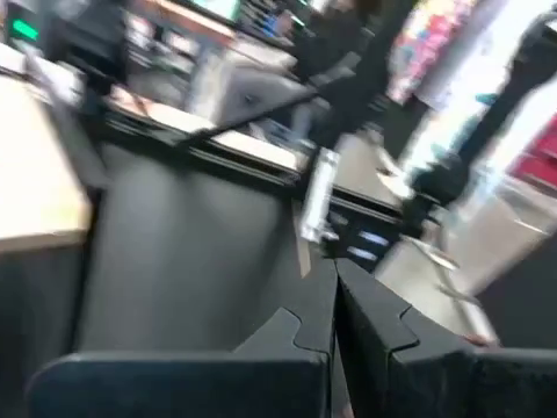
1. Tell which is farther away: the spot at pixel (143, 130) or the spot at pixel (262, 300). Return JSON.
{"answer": "spot at pixel (143, 130)"}
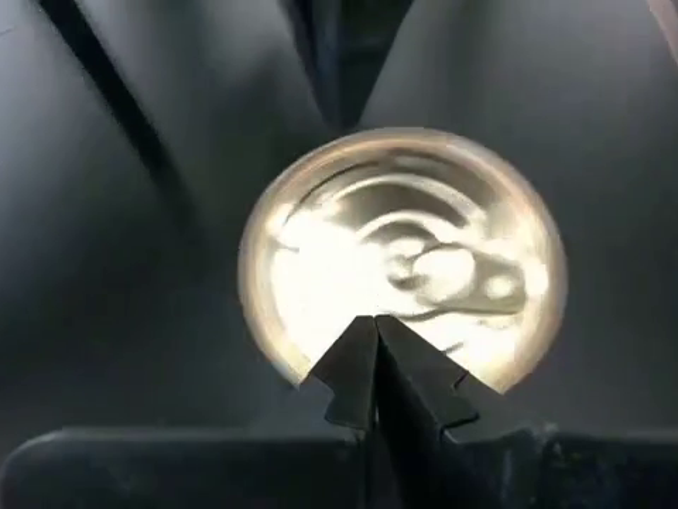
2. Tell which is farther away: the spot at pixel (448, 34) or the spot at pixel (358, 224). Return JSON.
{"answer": "spot at pixel (448, 34)"}
